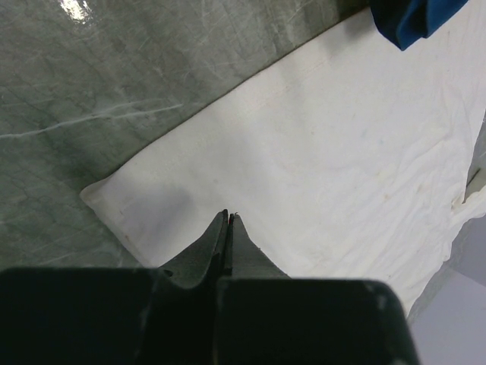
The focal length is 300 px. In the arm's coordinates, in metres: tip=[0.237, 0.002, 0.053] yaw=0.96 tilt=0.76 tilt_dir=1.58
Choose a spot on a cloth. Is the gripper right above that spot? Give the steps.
Cloth: pixel (338, 152)
Where the gripper would land: (186, 186)
Error right in the image ≈ 0.145 m
Error up in the image ≈ -0.008 m (as if seen from straight overhead; perspective puts the point's pixel above the landing spot)
Image right, in the arm's axes = (cos(yaw), sin(yaw)) = (cos(0.96), sin(0.96)) = (0.574, 0.819)
Image up, in the arm's axes = (-sin(yaw), cos(yaw)) = (-0.819, 0.574)
Move = error right × image right + error up × image up = 0.145 × (0.574, 0.819) + (-0.008) × (-0.819, 0.574) = (0.090, 0.114) m
Target = tip + move = (0.237, 0.002) + (0.090, 0.114) = (0.327, 0.116) m
Distance to move = √(0.090² + 0.114²) = 0.145 m
Lined up (within 0.02 m)? 0.145 ≥ 0.02, so no
